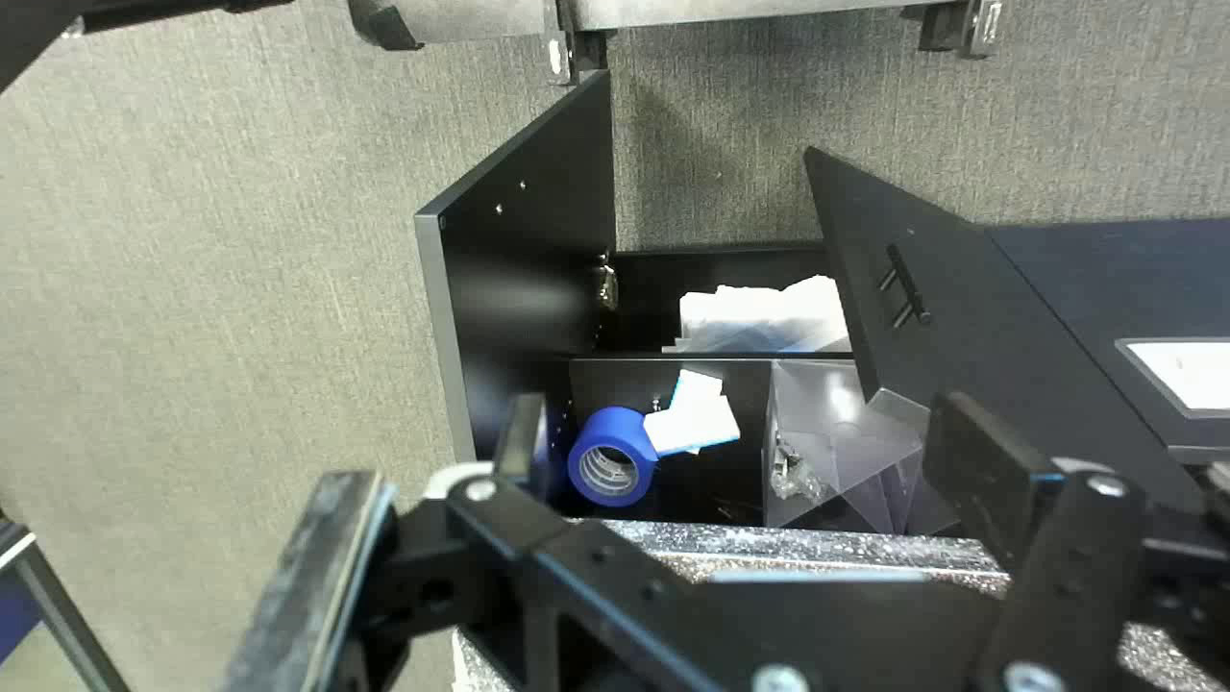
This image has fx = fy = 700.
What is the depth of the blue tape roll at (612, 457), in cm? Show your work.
Actual size ≈ 13.5 cm
Opposite edges: (596, 503), (632, 411)
Size in the image = √((632 − 596)² + (503 − 411)²) = 99 px
Depth = focal length × actual size / size in the image = 700 × 13.5 / 99 = 95.5 cm
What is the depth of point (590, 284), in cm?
112.3
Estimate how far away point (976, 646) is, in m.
0.085
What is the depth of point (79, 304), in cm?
169.4
